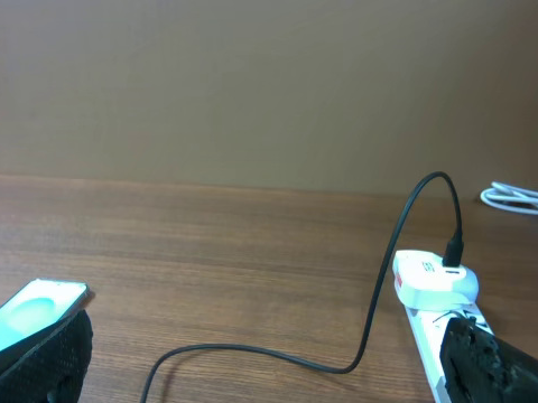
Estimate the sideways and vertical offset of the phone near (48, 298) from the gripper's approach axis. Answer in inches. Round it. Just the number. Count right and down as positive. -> (-9, 7)
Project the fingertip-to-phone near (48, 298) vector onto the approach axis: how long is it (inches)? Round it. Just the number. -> 9
